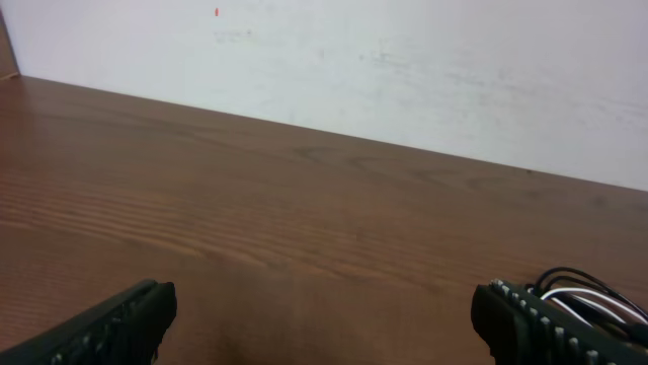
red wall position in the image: not in frame
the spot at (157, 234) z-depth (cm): 32.7
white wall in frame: yes
